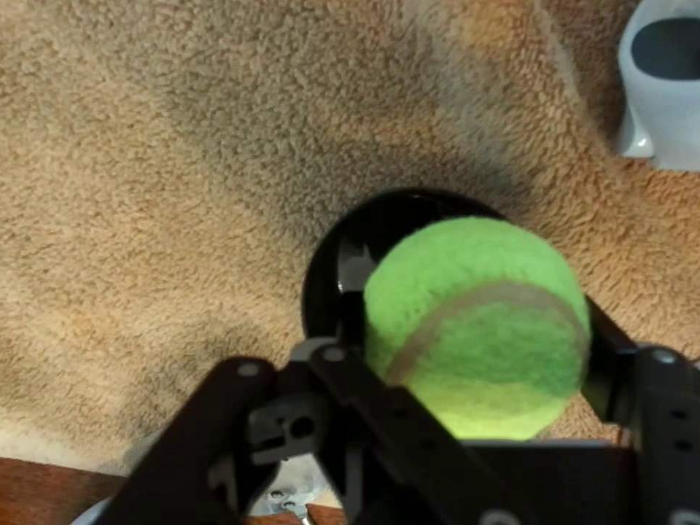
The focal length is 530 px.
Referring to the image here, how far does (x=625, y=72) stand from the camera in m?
0.160

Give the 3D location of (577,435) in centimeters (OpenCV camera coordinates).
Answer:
(10.1, 7.7, 23.5)

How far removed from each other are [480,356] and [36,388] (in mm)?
185

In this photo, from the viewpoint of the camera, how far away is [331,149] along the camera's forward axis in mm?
190

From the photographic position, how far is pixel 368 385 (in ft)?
0.343

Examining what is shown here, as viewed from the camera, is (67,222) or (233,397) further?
(67,222)

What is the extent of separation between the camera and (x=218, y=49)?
0.177m

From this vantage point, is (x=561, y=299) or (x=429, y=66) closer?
(x=561, y=299)

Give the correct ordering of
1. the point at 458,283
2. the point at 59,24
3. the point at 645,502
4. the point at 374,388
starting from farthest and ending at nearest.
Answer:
the point at 59,24 → the point at 458,283 → the point at 374,388 → the point at 645,502

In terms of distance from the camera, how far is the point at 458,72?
17.9cm

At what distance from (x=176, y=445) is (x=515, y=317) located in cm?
8.1

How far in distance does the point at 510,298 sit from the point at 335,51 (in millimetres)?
103

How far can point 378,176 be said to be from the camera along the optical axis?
193 mm

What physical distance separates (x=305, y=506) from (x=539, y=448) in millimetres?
183

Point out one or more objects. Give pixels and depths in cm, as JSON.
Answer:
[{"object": "ball", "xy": [476, 329], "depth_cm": 12.9}, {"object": "cup", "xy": [396, 214], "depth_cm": 17.5}]

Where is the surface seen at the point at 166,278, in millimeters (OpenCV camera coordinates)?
(-70, 6, 206)

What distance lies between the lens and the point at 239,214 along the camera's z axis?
198 millimetres

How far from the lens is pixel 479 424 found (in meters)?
0.139
